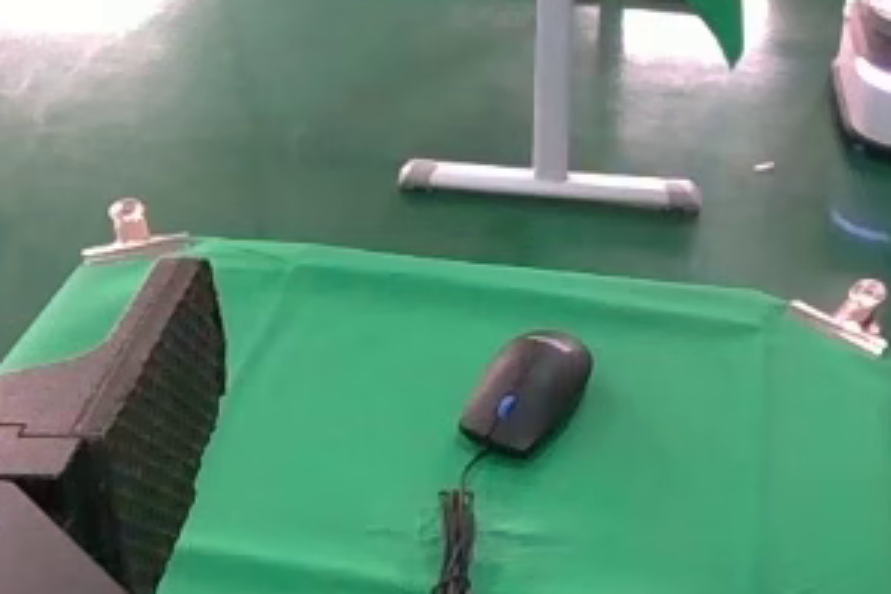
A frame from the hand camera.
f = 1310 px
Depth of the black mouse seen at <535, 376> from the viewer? Roughly 81.9 centimeters.
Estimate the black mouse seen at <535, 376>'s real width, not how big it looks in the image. Roughly 6.0 centimeters.
